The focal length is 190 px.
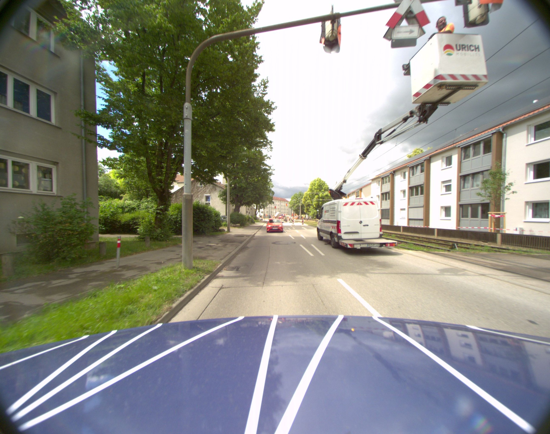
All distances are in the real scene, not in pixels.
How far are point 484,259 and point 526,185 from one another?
39.2 ft

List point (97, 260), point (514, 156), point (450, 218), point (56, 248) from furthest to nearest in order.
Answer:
point (450, 218) → point (514, 156) → point (97, 260) → point (56, 248)

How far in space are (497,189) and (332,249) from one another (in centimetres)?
1289

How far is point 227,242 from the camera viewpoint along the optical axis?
12.0 metres

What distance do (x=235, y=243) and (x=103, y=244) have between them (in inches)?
266

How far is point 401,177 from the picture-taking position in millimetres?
27305

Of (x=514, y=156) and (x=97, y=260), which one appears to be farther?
(x=514, y=156)

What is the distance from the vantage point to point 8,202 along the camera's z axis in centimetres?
603

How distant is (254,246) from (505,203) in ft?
62.3

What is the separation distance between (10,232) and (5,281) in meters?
3.22

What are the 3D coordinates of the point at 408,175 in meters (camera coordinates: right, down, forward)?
(17.68, -5.79, 25.74)

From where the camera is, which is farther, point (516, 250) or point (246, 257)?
point (516, 250)

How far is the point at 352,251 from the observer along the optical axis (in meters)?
7.13

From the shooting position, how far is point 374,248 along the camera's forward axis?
7.01 metres

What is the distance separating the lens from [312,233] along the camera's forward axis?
1839 centimetres

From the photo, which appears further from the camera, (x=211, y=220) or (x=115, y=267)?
(x=211, y=220)

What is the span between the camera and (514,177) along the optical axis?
14.0m

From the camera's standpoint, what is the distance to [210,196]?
36.7 meters

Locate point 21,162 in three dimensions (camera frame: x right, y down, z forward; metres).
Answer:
(-8.44, -1.88, 6.41)

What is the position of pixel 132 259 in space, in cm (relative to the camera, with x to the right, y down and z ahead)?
(-527, 146, 709)

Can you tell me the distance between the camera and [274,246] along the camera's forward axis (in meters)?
11.0

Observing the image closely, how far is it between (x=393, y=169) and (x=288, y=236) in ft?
79.3

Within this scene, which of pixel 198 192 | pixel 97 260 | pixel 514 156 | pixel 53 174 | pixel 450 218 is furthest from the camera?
pixel 198 192
